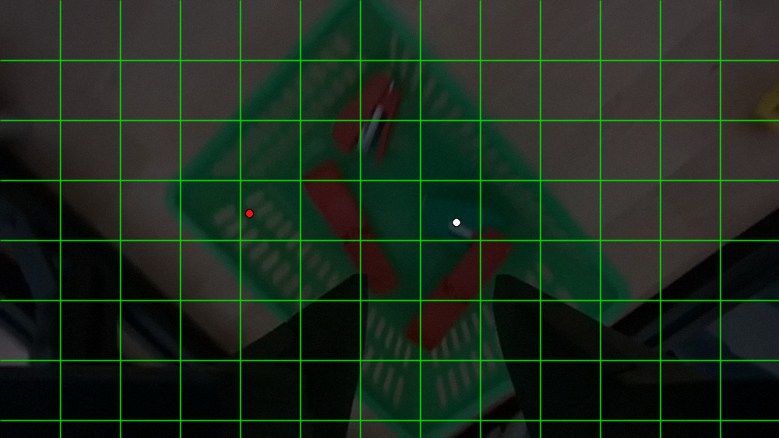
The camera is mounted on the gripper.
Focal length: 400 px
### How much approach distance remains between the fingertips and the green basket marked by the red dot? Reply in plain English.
The green basket marked by the red dot is 0.081 m ahead.

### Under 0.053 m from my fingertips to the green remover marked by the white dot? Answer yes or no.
No.

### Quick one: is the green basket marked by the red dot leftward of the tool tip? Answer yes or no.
Yes.

